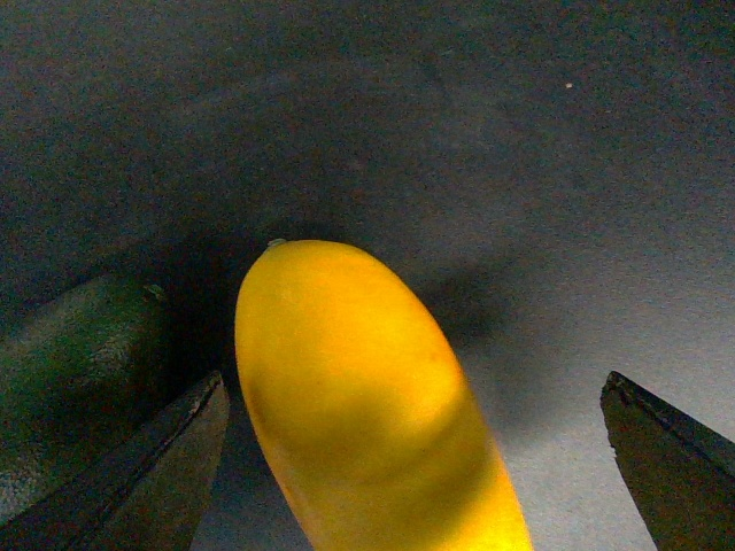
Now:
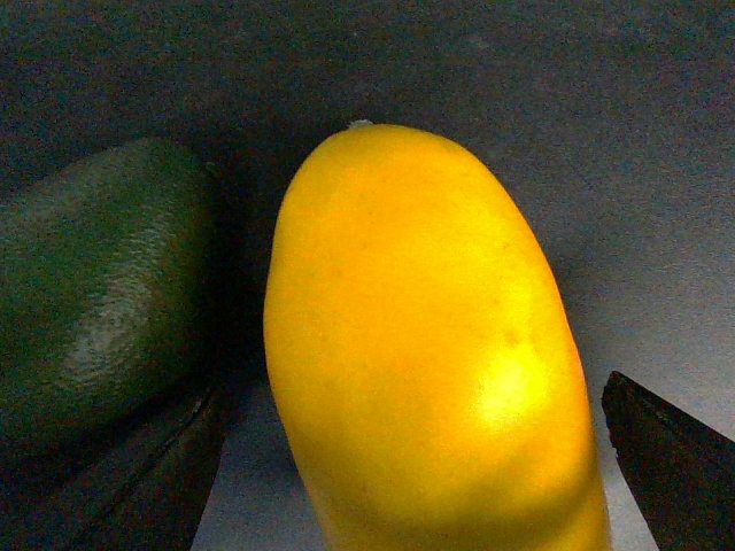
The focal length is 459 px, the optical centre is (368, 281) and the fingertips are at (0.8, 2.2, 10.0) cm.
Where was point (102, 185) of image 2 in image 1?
[68, 316]
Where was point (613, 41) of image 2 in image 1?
[456, 153]
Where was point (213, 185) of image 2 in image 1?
[157, 302]
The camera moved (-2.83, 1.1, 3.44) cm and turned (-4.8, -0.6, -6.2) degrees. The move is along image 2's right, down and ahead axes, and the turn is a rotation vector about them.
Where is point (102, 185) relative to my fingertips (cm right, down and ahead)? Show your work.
Match in image 1: (68, 316)
Lens distortion: small
Without the rotation = (68, 316) rotated by (4.8, 0.6, 6.2) degrees = (75, 245)
Parallax in y = 245 − 185 = 60 px
Pixels from centre = 245 − 281 = -36 px
Depth = (focal length × move down − pixels from centre × move ahead) ÷ parallax = (459 × 1.1 − (-36) × 3.44) ÷ 60 = (504.9 − (-123.84)) ÷ 60 = 628.74 ÷ 60 = 10.5 cm
Right of the camera = (x − centre x) × depth ÷ focal length = (102 − 368) × 10.5 ÷ 459 = -6.1 cm
Down from the camera = (y − centre y) × depth ÷ focal length = (185 − 281) × 10.5 ÷ 459 = -2.2 cm
Offset = (right, down, depth) − fingertips = (-6.1, -2.2, 10.5) − (0.8, 2.2, 10.0) = (-6.9, -4.4, 0.5) cm
Is that point where the fingertips would close? no
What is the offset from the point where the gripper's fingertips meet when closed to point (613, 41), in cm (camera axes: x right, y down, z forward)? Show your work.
Match in image 1: (456, 153)
Lens distortion: small
Without the rotation = (456, 153) rotated by (4.8, 0.6, 6.2) degrees = (479, 121)
Parallax in x = 479 − 613 = -134 px
Pixels from centre = 479 − 368 = 111 px
Depth = (focal length × move right − pixels from centre × move ahead) ÷ parallax = (459 × (-2.83) − 111 × 3.44) ÷ (-134) = (-1298.97 − 381.84) ÷ (-134) = -1680.81 ÷ (-134) = 12.5 cm
Right of the camera = (x − centre x) × depth ÷ focal length = (613 − 368) × 12.5 ÷ 459 = 6.7 cm
Down from the camera = (y − centre y) × depth ÷ focal length = (41 − 281) × 12.5 ÷ 459 = -6.5 cm
Offset = (right, down, depth) − fingertips = (6.7, -6.5, 12.5) − (0.8, 2.2, 10.0) = (5.9, -8.7, 2.5) cm
Is that point where the fingertips would close? no
